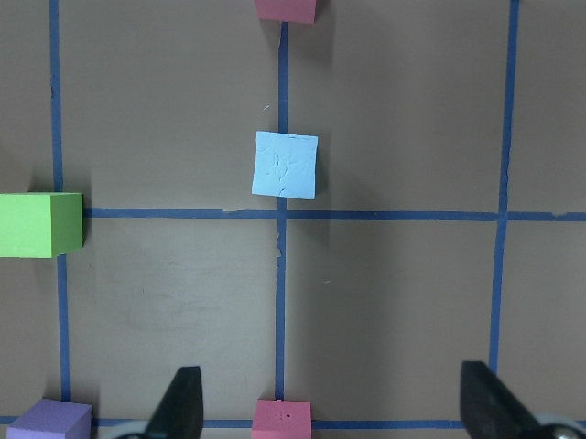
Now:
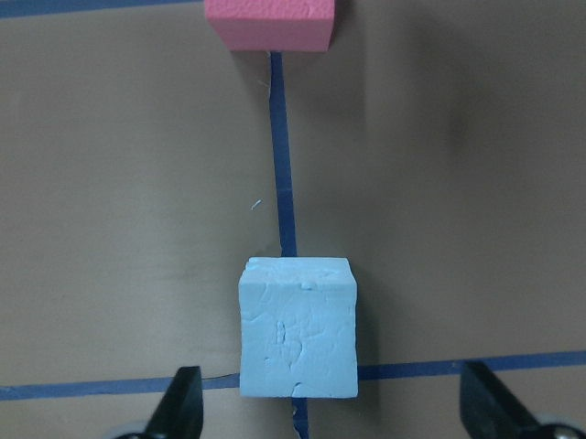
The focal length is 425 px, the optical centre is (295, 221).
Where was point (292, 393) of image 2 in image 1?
[279, 194]
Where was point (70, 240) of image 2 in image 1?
[155, 120]
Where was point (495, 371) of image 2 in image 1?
[399, 220]
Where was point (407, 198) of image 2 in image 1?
[353, 111]
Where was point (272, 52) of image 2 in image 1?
[282, 21]
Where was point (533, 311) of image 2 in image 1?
[422, 184]
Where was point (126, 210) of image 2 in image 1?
[190, 105]
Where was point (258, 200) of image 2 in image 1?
[268, 105]
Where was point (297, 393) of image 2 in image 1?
[282, 194]
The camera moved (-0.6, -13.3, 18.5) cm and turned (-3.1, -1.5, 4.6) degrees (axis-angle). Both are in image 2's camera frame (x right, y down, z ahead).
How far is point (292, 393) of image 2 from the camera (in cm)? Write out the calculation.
In image 1: (279, 194)
Lens distortion: small
With the camera's turn undone = (279, 194) rotated by (3.1, 1.5, -4.6) degrees = (287, 172)
Disparity in y = 172 − 393 = -221 px
Pixels from centre = 172 − 221 = -49 px
Depth = (focal length × move down − pixels from centre × move ahead) ÷ disparity = (425 × (-13.3) − (-49) × 18.5) ÷ (-221) = (-5652.5 − (-906.5)) ÷ (-221) = -4746 ÷ (-221) = 21.5 cm
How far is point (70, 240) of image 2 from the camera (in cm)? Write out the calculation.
In image 1: (155, 120)
Lens distortion: small
With the camera's turn undone = (155, 120) rotated by (3.1, 1.5, -4.6) degrees = (157, 108)
Disparity in y = 108 − 240 = -132 px
Pixels from centre = 108 − 221 = -113 px
Depth = (focal length × move down − pixels from centre × move ahead) ÷ disparity = (425 × (-13.3) − (-113) × 18.5) ÷ (-132) = (-5652.5 − (-2090.5)) ÷ (-132) = -3562 ÷ (-132) = 27.0 cm
